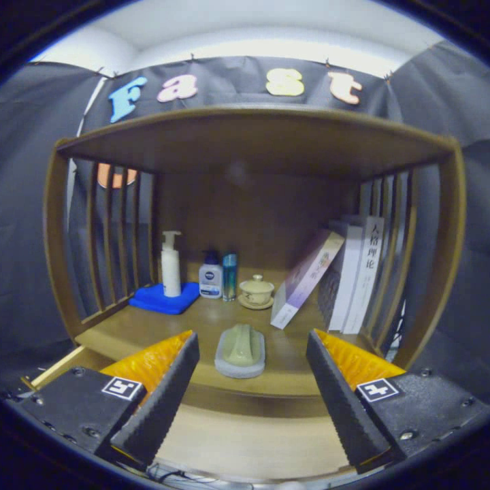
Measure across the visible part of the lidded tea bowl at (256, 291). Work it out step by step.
Physical size ≈ 7.4 cm
Edges: (240, 291), (273, 293)
Size in pixels = √((273 − 240)² + (293 − 291)²) = 33 px
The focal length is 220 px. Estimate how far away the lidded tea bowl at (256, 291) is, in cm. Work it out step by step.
Distance from the camera = focal length × physical size / size in pixels = 220 × 7.4 / 33 = 49.3 cm
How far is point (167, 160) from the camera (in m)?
0.39
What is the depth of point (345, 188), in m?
0.49
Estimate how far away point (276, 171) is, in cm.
47.1
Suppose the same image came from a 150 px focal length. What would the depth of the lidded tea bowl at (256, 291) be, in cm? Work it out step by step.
Distance from the camera = focal length × physical size / size in pixels = 150 × 7.4 / 33 = 33.6 cm
